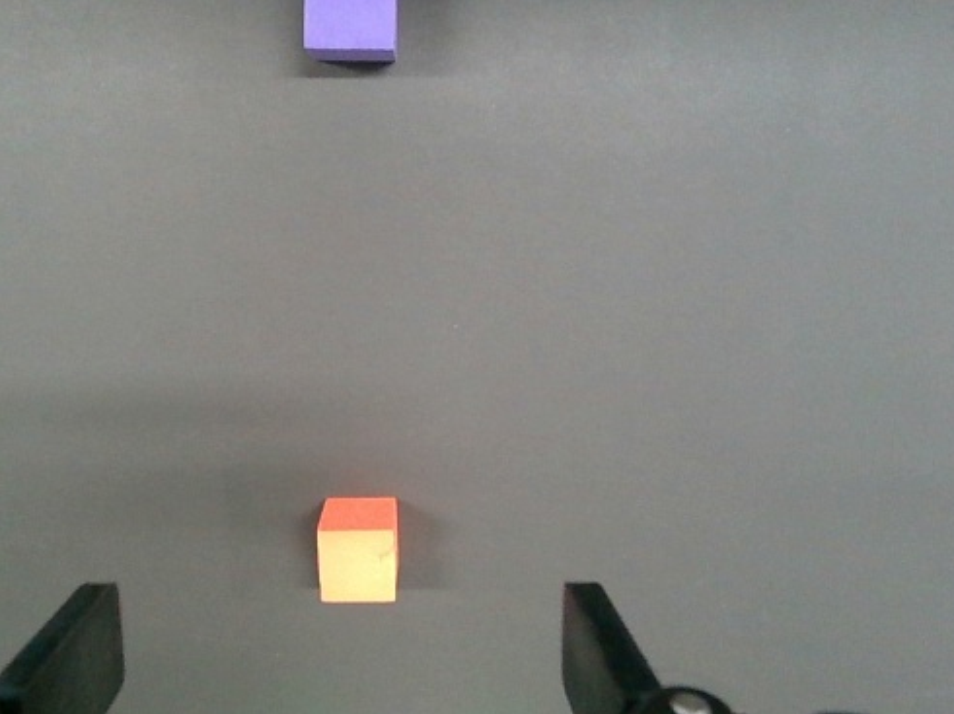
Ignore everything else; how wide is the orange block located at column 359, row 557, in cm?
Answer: 6.5 cm
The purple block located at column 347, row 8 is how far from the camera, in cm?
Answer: 50.2 cm
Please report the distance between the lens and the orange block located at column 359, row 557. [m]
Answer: 0.584 m
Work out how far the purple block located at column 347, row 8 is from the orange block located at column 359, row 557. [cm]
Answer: 39.8 cm
